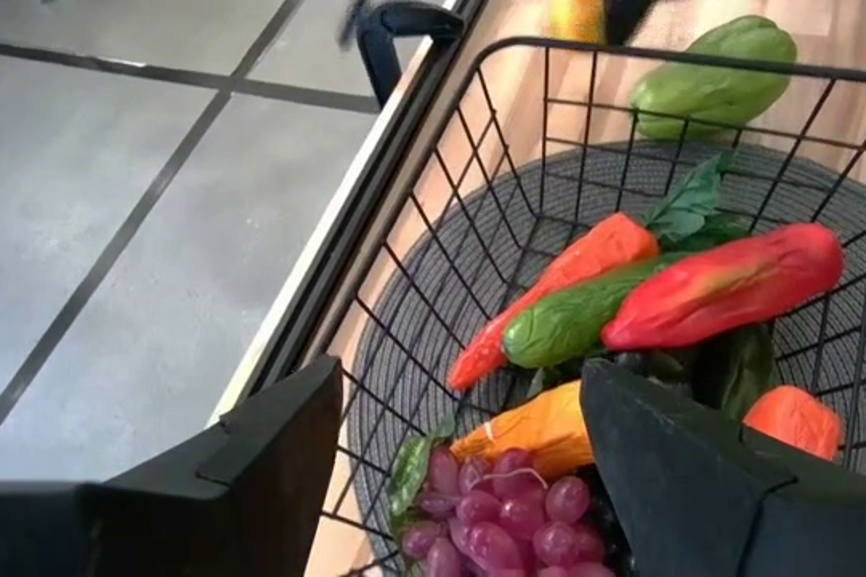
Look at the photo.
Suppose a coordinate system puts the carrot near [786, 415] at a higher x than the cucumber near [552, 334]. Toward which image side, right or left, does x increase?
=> right
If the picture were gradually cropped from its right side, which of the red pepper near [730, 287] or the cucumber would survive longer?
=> the cucumber
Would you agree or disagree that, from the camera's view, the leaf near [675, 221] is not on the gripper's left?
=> agree
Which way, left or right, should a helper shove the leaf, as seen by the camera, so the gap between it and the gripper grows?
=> right
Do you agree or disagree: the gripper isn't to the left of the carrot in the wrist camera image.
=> disagree
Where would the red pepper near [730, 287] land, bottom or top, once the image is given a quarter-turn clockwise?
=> bottom
